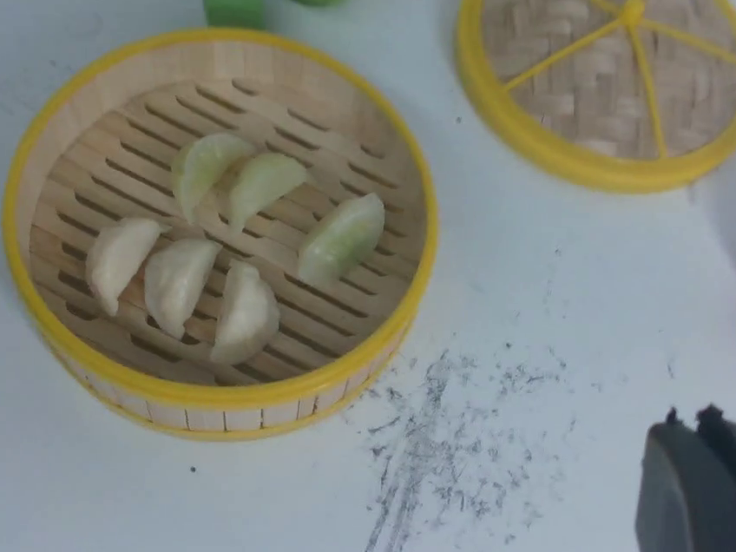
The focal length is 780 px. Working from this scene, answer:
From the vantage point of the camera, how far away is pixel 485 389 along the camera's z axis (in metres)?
0.427

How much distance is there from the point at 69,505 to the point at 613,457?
0.274 meters

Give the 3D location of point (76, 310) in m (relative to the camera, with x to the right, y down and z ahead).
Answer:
(-0.144, 0.017, 0.390)

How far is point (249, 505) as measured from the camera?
383 millimetres

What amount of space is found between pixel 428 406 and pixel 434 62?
8.98 inches

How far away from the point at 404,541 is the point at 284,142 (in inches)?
8.76

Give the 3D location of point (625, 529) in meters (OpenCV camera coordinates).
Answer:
(0.132, 0.130, 0.402)

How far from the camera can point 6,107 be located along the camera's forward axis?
1.440 feet

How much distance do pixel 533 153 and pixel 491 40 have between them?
0.079m

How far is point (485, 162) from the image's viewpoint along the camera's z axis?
0.487m

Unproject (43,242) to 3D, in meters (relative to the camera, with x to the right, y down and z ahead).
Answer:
(-0.163, -0.017, 0.398)

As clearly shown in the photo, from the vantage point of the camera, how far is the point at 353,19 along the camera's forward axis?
517 mm

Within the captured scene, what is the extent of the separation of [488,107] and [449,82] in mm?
36

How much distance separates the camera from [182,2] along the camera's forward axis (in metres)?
0.481

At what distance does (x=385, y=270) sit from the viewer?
41.3cm

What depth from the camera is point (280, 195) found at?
424 mm

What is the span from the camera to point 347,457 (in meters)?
0.402

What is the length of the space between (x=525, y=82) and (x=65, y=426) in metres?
0.327
